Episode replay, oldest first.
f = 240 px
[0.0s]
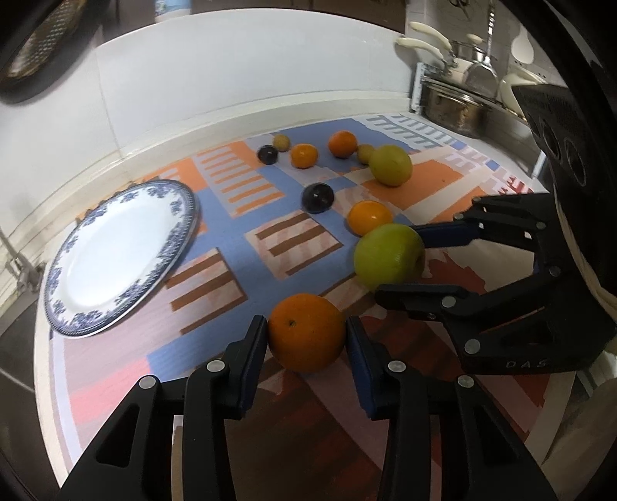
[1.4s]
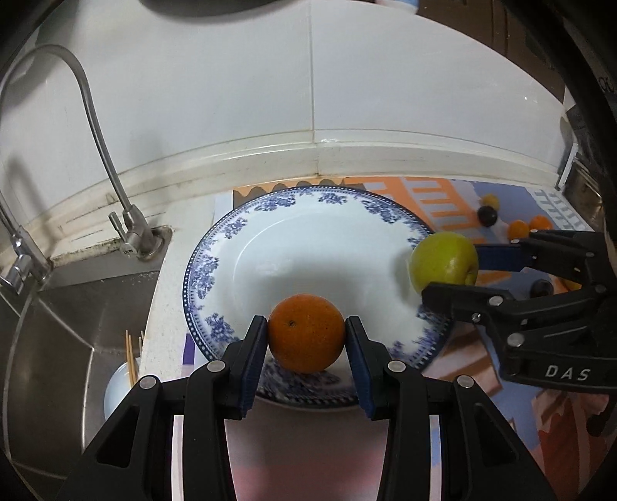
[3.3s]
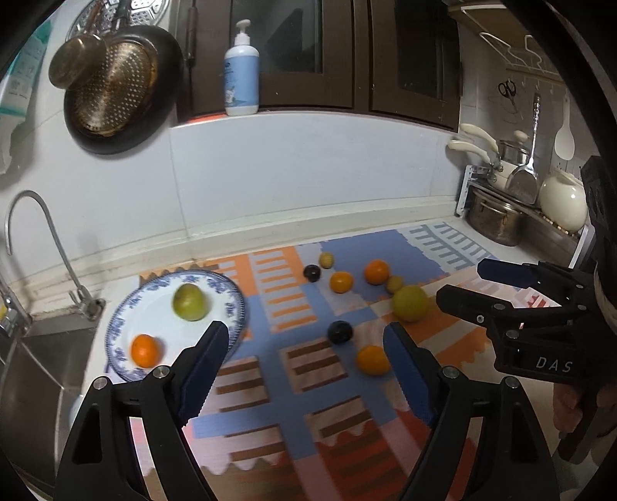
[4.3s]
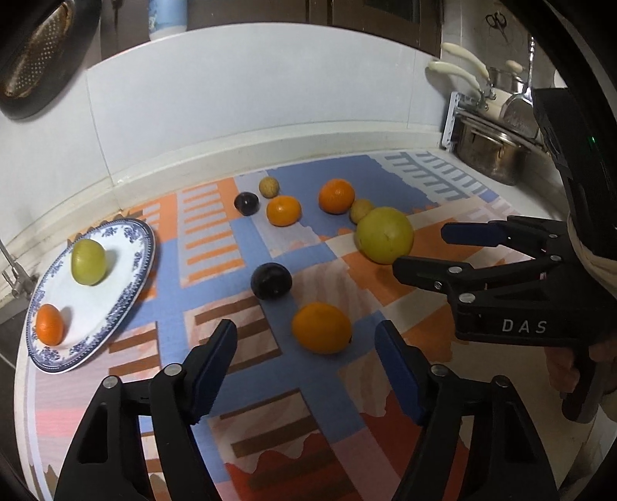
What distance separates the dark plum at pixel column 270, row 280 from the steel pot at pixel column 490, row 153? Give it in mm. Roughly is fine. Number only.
540
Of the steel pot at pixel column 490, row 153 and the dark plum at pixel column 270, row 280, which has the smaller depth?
dark plum
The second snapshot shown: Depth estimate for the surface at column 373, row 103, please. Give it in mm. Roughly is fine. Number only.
248
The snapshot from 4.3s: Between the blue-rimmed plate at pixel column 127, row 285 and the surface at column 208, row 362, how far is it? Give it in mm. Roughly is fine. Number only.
160
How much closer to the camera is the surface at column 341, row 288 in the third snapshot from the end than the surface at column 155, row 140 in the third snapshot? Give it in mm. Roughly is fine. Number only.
115
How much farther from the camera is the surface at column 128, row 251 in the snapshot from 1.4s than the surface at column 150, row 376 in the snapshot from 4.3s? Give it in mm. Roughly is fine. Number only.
68
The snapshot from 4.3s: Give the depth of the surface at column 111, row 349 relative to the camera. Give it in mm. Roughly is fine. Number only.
137
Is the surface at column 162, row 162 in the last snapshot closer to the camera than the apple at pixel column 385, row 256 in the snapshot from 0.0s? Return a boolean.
False
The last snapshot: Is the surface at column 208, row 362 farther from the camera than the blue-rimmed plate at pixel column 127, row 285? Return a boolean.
False
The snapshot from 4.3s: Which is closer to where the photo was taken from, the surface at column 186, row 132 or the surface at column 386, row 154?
surface at column 186, row 132
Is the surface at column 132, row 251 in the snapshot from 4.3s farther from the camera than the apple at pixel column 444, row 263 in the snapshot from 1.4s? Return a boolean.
True
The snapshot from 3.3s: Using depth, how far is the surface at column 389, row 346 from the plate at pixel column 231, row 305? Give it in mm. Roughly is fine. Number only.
252
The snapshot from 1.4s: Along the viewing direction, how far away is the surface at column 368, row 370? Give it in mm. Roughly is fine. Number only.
77
